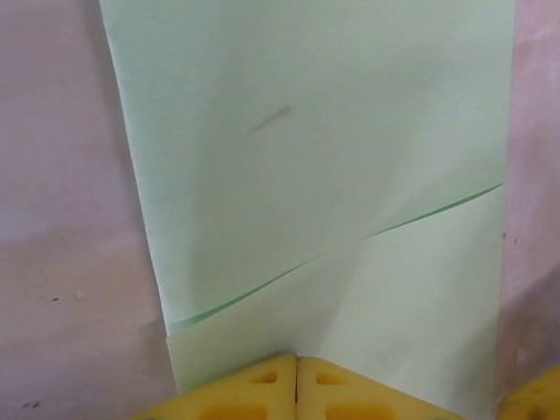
camera to pixel (176, 277) distance pls -> 76 mm
What is the Euclidean distance between pixel (134, 7) and pixel (326, 72)? -> 35 mm
Pixel (493, 91) and pixel (176, 277): distance? -> 90 mm
Estimate the camera's range to pixel (425, 1). -> 91 mm
Report the depth value at pixel (496, 115). -> 111 mm
From the camera's point of view, is pixel (493, 91) or pixel (134, 7) farther away? -> pixel (493, 91)
What distance is pixel (209, 219) from the camera at? -> 76 mm
Work out how far pixel (326, 72) is from the camera's viewpoint. -> 82 mm
